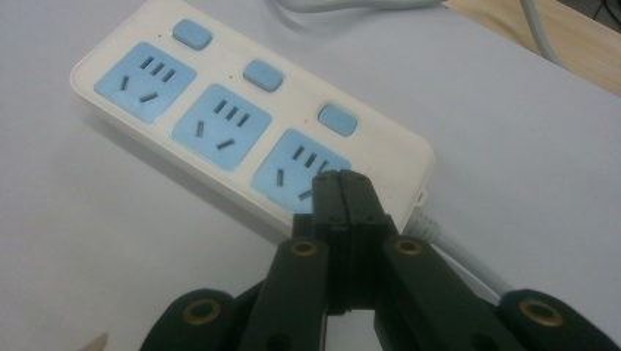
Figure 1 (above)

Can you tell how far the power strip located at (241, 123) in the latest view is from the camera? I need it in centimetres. Close to 14.4 cm.
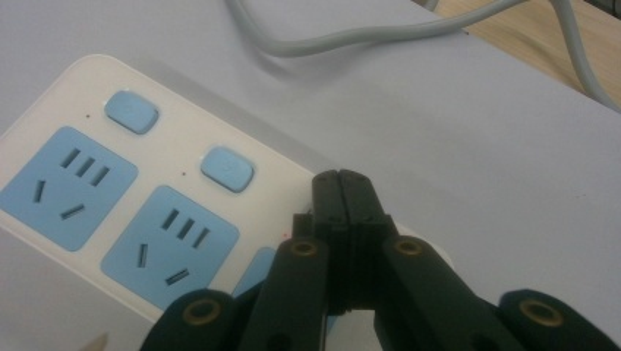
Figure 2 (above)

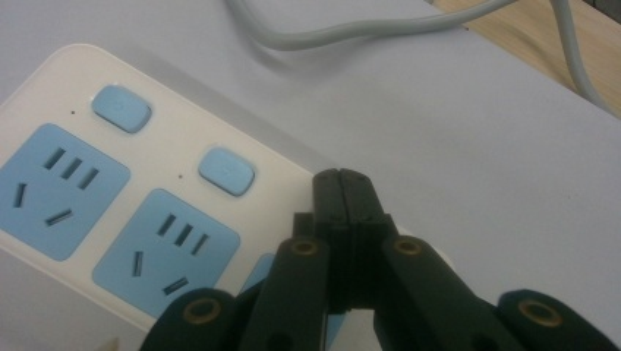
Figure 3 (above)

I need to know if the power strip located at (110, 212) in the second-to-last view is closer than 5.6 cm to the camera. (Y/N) N
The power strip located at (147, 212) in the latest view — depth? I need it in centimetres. It's about 10.2 cm away.
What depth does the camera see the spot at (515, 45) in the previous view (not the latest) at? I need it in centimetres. I'd estimate 21.1 cm.
